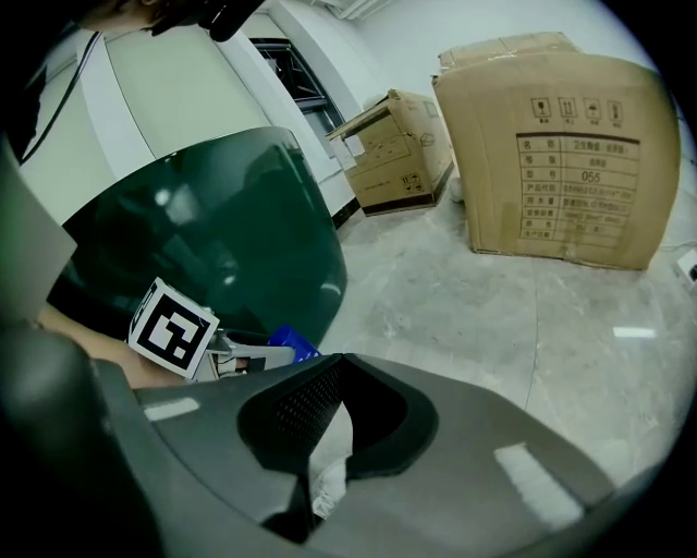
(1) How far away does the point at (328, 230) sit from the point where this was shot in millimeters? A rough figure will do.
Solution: 457
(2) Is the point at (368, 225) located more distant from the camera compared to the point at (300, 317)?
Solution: Yes
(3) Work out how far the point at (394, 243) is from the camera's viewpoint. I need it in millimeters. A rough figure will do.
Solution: 642
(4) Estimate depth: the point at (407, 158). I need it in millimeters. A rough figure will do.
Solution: 601
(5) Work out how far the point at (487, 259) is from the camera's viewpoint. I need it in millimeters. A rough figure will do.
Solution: 368
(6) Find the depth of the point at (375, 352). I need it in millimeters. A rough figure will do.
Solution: 359
